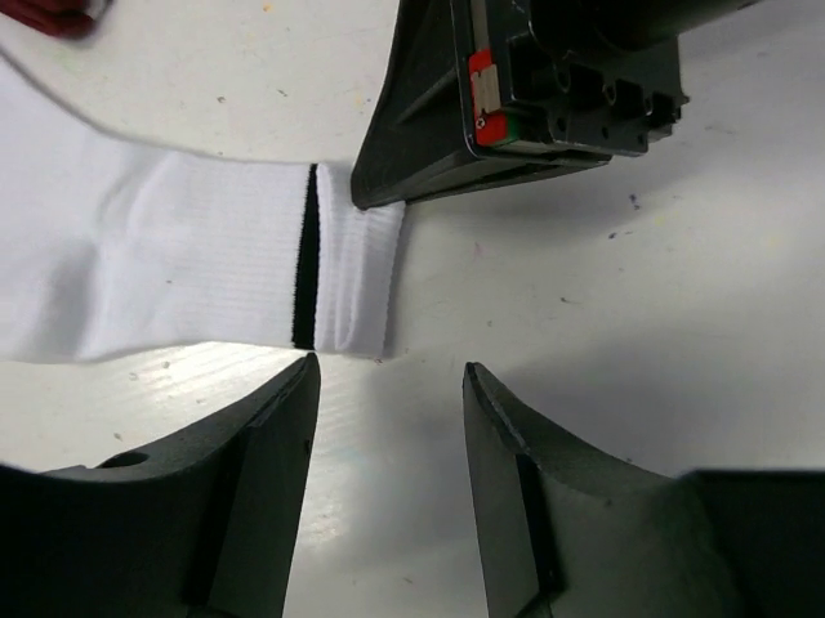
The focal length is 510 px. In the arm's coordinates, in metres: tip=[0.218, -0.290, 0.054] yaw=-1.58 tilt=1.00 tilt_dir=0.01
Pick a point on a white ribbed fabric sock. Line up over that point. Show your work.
White ribbed fabric sock: pixel (138, 245)
Where the gripper would land: (399, 372)
Offset right in the picture ≈ -0.107 m
Offset up in the picture ≈ 0.050 m
Picture right, in the arm's axes = (cos(yaw), sin(yaw)) = (cos(-1.58), sin(-1.58)) = (-0.009, -1.000)
Picture up, in the arm's axes = (-sin(yaw), cos(yaw)) = (1.000, -0.009)
Move = offset right × picture right + offset up × picture up = -0.107 × (-0.009, -1.000) + 0.050 × (1.000, -0.009) = (0.051, 0.107) m
Goal = tip + move = (0.218, -0.290) + (0.051, 0.107) = (0.269, -0.183) m
Length of the move = √(0.051² + 0.107²) = 0.119 m
Lined up before the move (within 0.02 m)? 0.119 ≥ 0.02, so no
